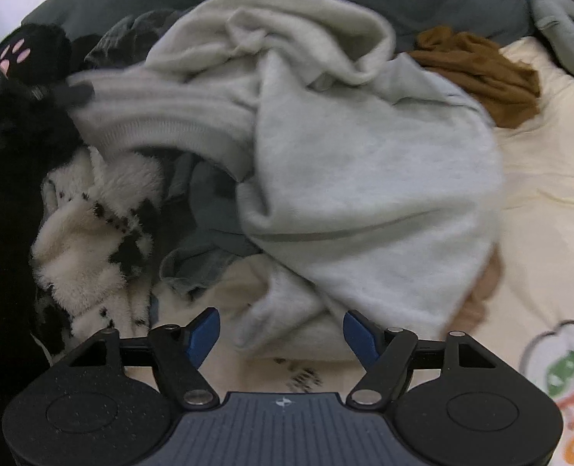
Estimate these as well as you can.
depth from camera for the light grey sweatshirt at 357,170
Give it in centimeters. ~19.6 centimetres
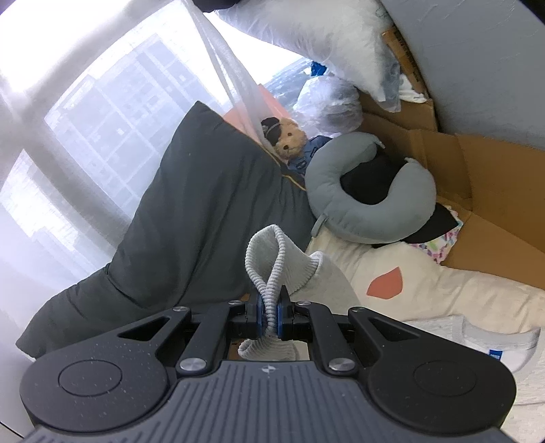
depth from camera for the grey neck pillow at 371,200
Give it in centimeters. ~50.4 centimetres
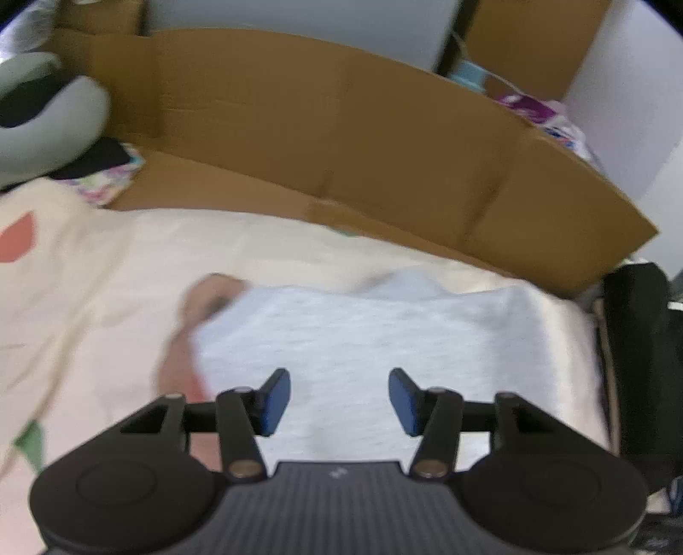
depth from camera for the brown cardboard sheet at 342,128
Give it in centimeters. ~35.1 centimetres
